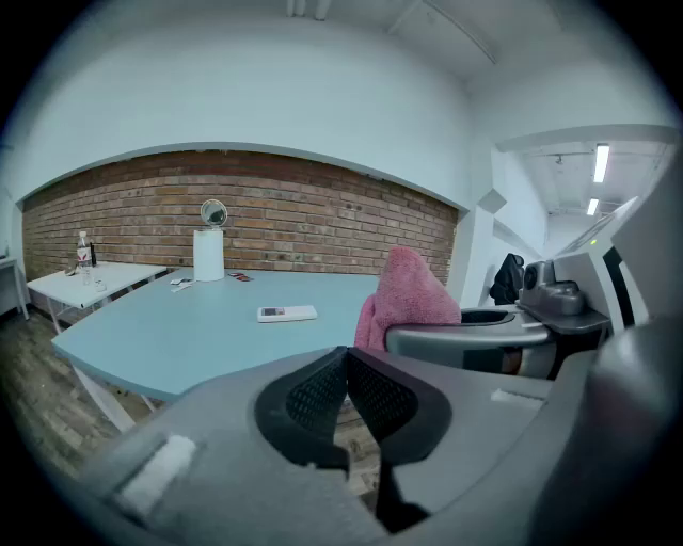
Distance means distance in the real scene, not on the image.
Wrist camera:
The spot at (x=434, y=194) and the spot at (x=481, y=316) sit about 1245 mm from each other.
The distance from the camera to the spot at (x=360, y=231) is 1017 mm.
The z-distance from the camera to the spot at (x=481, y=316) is 106 mm.
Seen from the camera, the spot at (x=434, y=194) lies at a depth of 1052 mm.
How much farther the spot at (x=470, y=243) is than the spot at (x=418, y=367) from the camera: 1144 mm.
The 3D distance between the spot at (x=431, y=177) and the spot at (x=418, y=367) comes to 1281 mm.
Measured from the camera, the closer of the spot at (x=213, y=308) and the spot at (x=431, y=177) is the spot at (x=213, y=308).
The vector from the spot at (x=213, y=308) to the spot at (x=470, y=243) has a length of 1736 mm.
